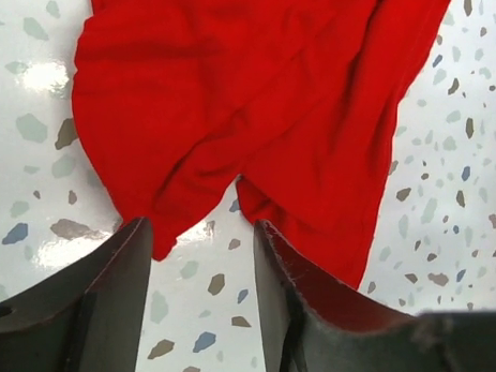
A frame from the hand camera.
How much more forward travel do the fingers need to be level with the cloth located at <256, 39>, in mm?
Around 161 mm forward.
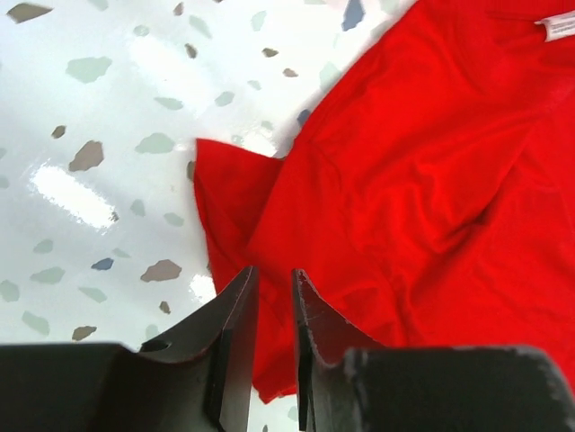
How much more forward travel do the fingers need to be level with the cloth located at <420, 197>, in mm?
Around 92 mm forward.
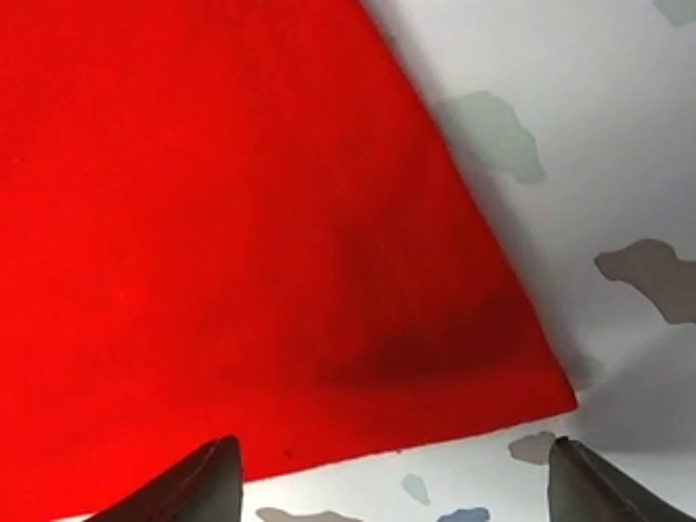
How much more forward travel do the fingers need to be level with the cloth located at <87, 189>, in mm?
Around 39 mm forward.
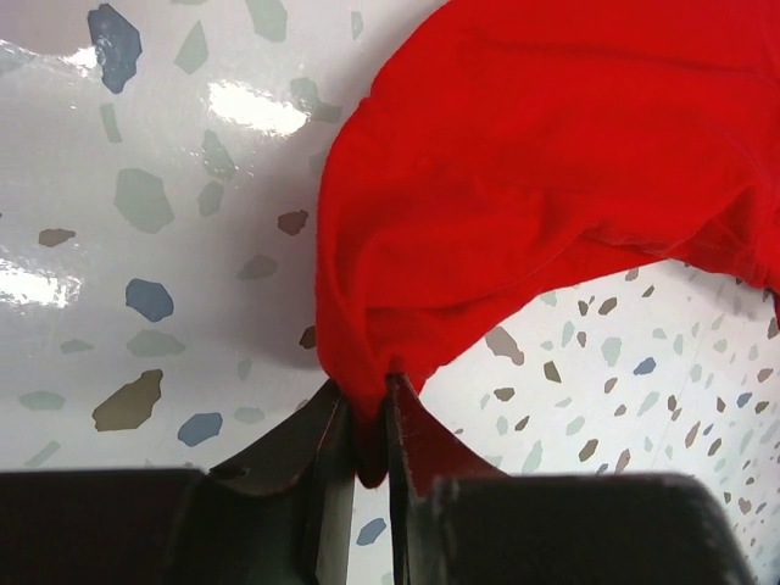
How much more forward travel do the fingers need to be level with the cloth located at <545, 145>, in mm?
Around 94 mm forward.
